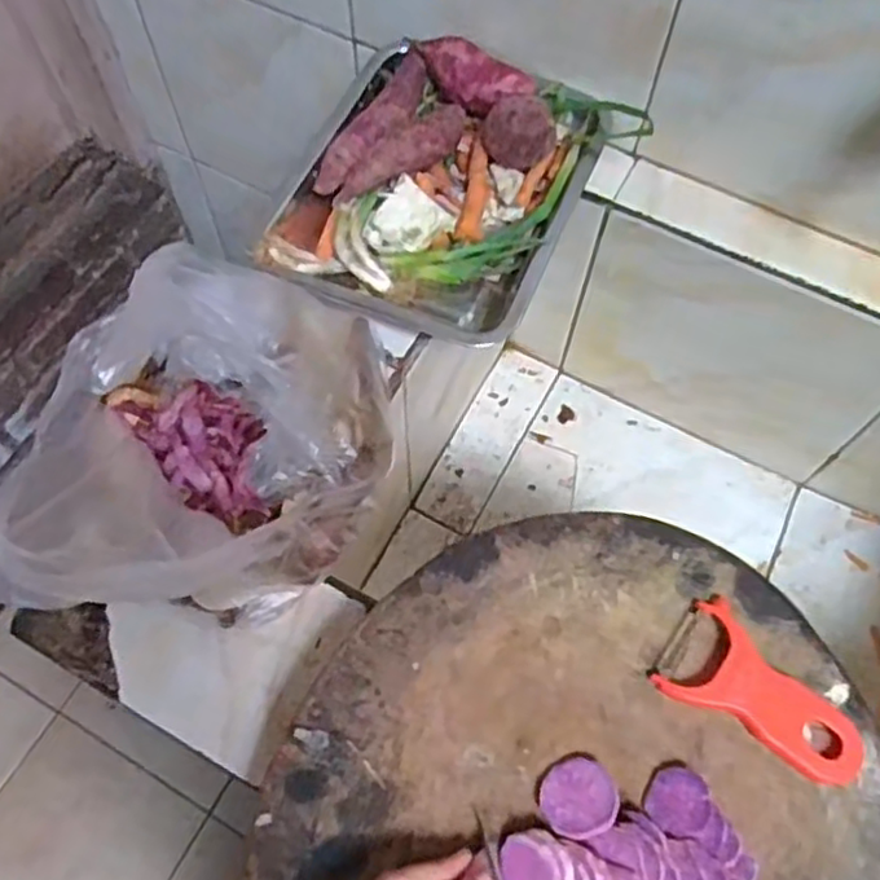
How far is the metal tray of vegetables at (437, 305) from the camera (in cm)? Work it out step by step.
Edge pixels: (410, 39), (291, 281)
True size ≈ 22.2 cm
Size in pixels = √((410 - 291)² + (281 - 39)²) = 270 px
Focal length ≈ 780 px
Distance = focal length · true size / size in pixels = 780 · 22.2 / 270 = 64.1 cm
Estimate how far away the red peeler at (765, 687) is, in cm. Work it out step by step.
Edge pixels: (657, 673), (832, 785)
True size ≈ 11.9 cm
Size in pixels = √((832 - 657)² + (785 - 673)²) = 208 px
Distance = focal length · true size / size in pixels = 780 · 11.9 / 208 = 44.6 cm
